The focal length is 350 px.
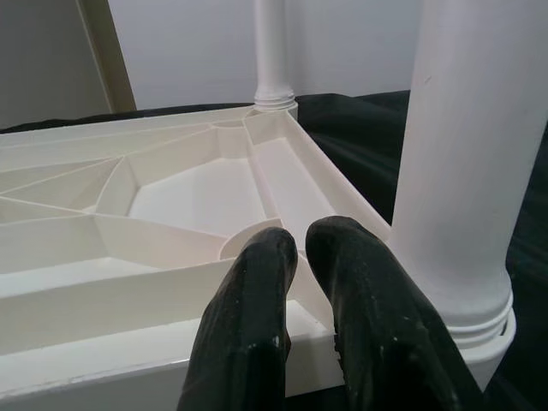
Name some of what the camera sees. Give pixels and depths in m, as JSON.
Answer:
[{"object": "leg", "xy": [467, 171], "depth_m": 0.084}]

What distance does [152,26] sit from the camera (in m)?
0.44

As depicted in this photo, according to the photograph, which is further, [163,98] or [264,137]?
[163,98]

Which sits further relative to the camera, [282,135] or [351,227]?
[282,135]

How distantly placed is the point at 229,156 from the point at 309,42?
0.20 metres

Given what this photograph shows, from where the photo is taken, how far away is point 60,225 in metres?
0.17

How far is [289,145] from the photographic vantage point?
323mm

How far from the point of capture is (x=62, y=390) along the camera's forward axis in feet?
0.31

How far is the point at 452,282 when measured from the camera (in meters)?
0.11

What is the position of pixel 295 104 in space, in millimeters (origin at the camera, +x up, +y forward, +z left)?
(107, 381, -24)

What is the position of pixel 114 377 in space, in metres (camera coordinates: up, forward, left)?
(-0.049, 0.097, 0.045)

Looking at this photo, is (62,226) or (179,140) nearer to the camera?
(62,226)

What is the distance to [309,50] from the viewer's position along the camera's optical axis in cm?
42.7

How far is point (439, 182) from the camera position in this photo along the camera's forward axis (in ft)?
0.28

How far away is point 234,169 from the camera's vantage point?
29.4 cm

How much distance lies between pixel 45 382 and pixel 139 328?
34 mm

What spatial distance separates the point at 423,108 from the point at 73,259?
0.17 metres
